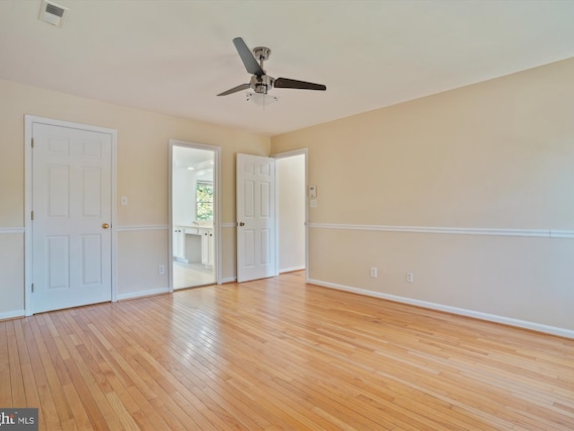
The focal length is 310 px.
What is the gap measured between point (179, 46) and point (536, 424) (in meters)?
3.52

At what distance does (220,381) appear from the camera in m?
2.14

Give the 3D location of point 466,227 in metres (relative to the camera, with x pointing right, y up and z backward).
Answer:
(1.98, -0.13, -3.40)

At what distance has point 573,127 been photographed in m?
2.77

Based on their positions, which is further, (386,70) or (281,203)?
(281,203)

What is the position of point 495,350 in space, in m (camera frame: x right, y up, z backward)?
(1.75, -1.13, -2.57)

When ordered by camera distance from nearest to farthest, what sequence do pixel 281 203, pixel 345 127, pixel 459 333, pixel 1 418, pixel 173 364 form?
1. pixel 1 418
2. pixel 173 364
3. pixel 459 333
4. pixel 345 127
5. pixel 281 203

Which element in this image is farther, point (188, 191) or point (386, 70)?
point (188, 191)

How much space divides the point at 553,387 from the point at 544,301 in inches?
46.0

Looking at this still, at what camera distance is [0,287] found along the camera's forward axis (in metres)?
3.33

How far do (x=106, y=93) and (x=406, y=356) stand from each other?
13.6 feet

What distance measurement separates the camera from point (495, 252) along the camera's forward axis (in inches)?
126

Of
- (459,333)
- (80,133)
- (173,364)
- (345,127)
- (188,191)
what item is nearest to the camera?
(173,364)

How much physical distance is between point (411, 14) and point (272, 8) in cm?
97

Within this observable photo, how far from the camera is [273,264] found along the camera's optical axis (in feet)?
18.6

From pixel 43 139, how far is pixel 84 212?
0.91 m

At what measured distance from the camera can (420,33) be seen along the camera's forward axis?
239cm

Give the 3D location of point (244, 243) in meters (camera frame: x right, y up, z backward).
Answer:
(-0.71, -0.48, -5.25)

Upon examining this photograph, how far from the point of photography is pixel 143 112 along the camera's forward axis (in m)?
4.29

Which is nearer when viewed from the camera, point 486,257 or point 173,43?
point 173,43

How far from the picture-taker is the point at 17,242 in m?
3.42

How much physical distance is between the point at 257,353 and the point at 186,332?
2.85 feet

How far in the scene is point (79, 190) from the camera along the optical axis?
3824mm
